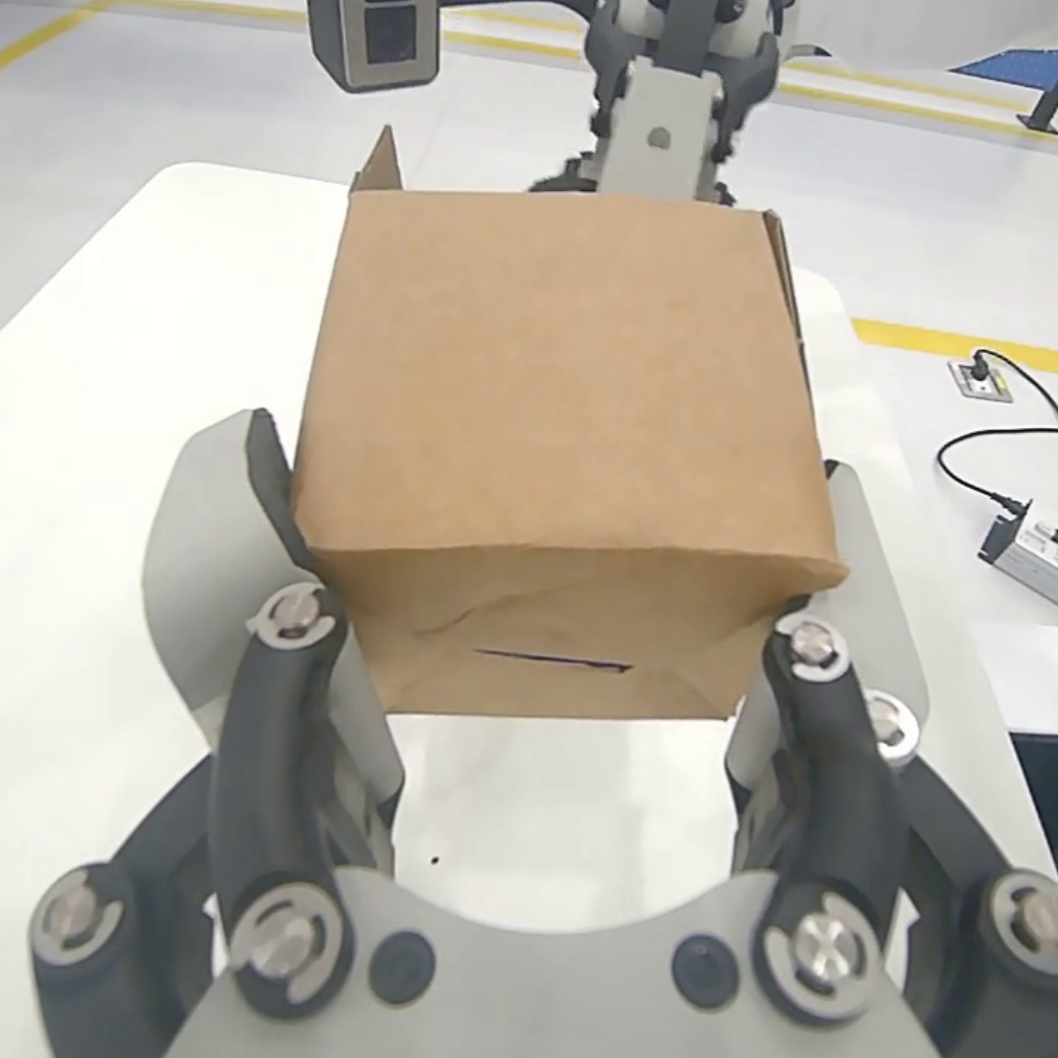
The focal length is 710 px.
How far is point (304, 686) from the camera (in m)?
0.080
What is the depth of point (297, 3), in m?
2.680
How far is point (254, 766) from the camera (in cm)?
7.3
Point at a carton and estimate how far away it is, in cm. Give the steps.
Position in the image: (556, 383)
Edge pixels: (298, 450), (820, 462)
Span in the image = sqrt((820 - 298)**2 + (462 - 450)**2) = 522 px
Actual span ~ 7.7 cm
Depth = focal length * actual span / span in the image = 710 * 7.7 / 522 = 10.5 cm
